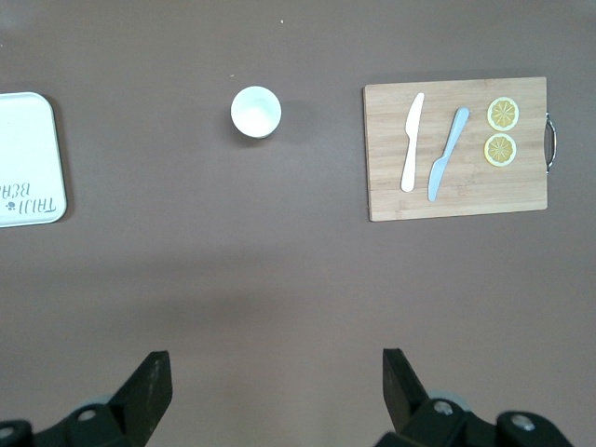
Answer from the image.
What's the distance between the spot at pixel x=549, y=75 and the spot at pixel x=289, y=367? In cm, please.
71.8 centimetres
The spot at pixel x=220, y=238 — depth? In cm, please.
64.5 centimetres
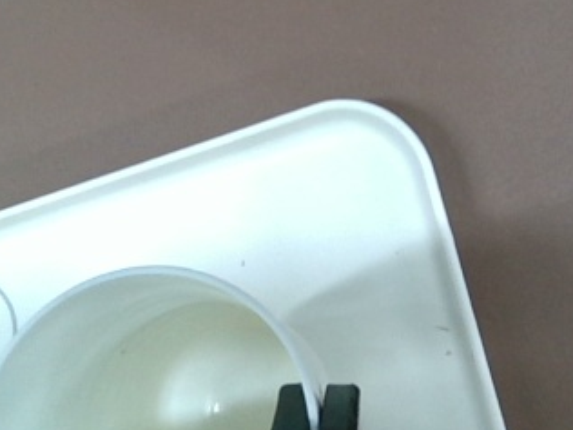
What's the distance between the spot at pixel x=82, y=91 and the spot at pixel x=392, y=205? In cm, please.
14.1 centimetres
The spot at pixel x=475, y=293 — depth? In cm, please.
23.7 centimetres
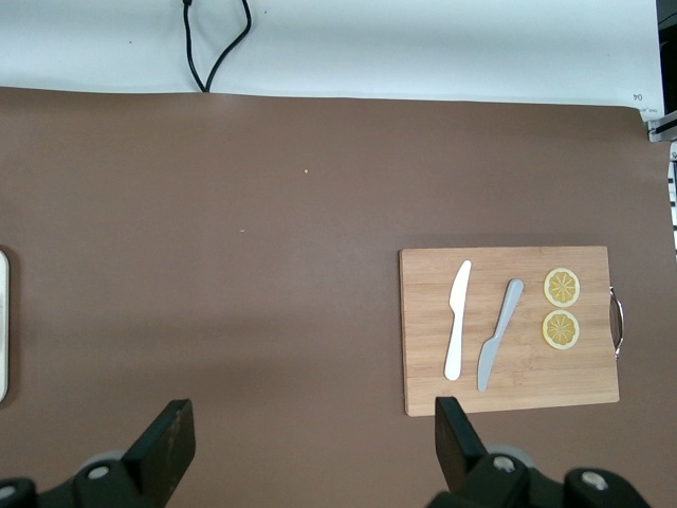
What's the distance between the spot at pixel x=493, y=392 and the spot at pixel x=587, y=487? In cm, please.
54.8 centimetres
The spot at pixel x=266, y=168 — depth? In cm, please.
59.8 centimetres
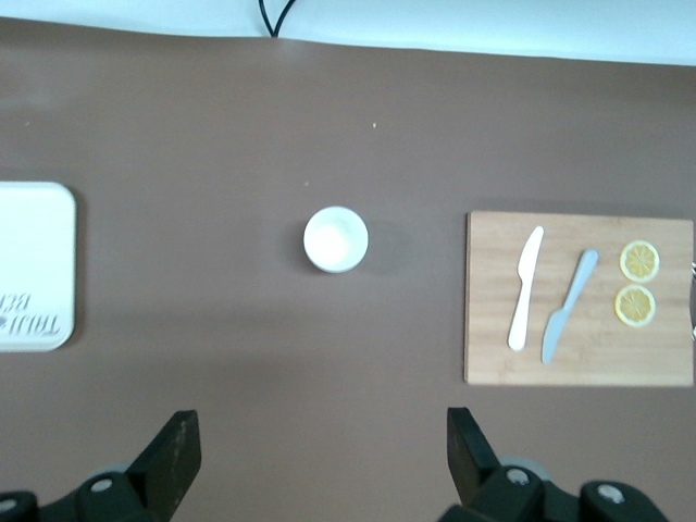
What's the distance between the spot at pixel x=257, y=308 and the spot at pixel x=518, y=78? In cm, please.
49.7 centimetres
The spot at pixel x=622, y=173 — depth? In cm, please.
61.1 centimetres
